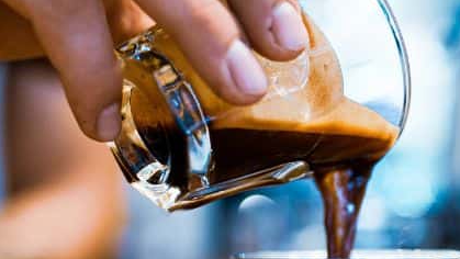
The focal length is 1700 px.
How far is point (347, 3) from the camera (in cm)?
49.0
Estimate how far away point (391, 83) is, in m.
0.494
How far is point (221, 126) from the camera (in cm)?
47.2
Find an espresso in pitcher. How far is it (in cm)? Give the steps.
Location: (278, 131)
Opposite edges: (131, 97), (381, 157)
Span in the image = √((381 - 131)² + (157 - 97)²) = 257 px
True span ≈ 7.4 cm
Distance from the camera = focal length · true span / span in the image = 1700 · 7.4 / 257 = 48.9 cm
